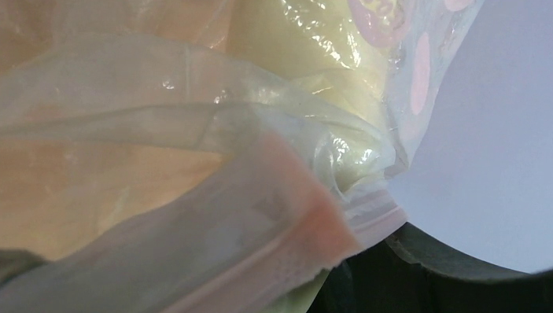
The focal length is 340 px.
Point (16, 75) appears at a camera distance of 0.154 m.
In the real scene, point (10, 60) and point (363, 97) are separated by 0.207 m, point to point.
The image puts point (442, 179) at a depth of 0.699 m.
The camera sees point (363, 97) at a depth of 0.251 m.
